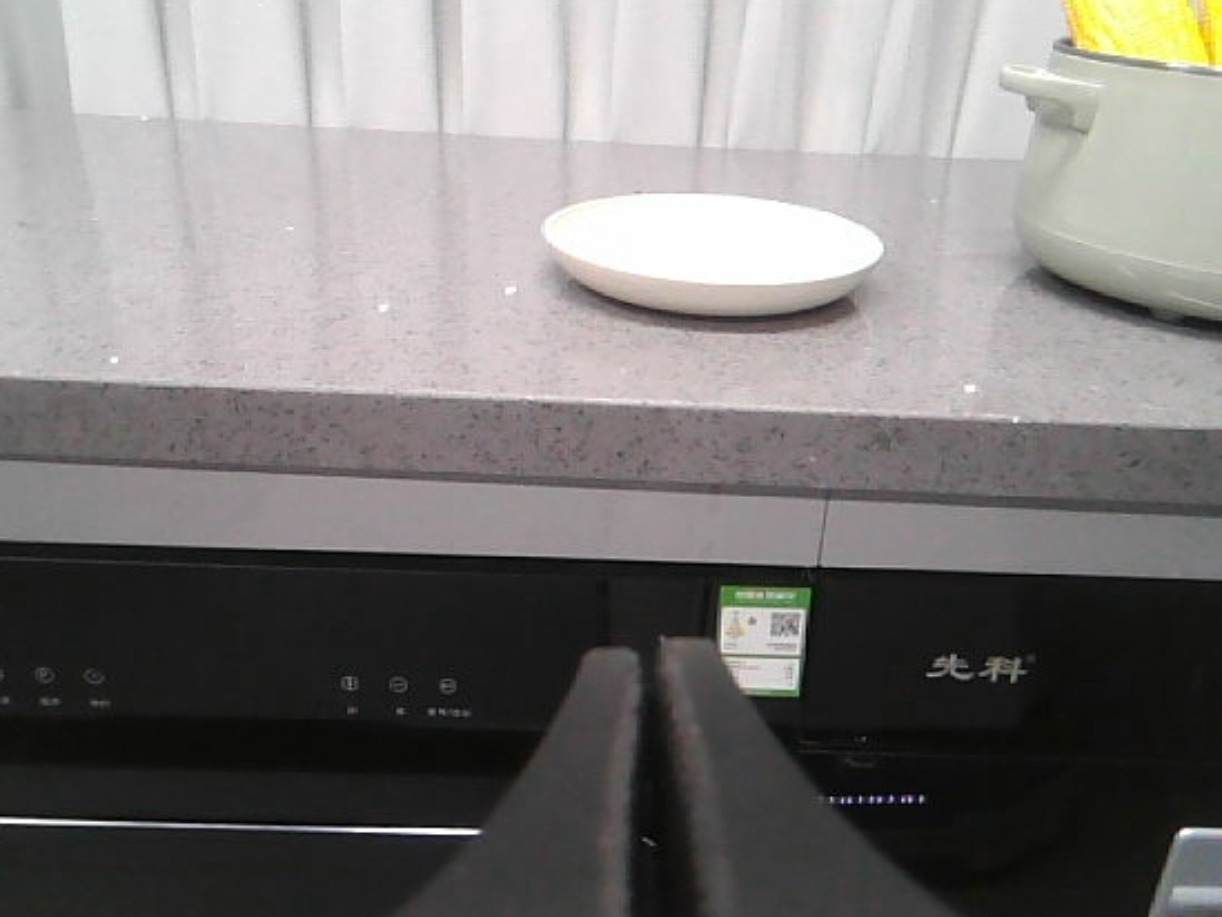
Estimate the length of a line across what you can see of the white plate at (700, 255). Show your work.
Physical size: about 18.7 cm
Endpoints: (553, 255), (882, 255)
Size in pixels = 882 - 553 = 329 px
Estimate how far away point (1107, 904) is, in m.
0.622
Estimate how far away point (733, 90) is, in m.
1.042
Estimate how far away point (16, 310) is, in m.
0.553
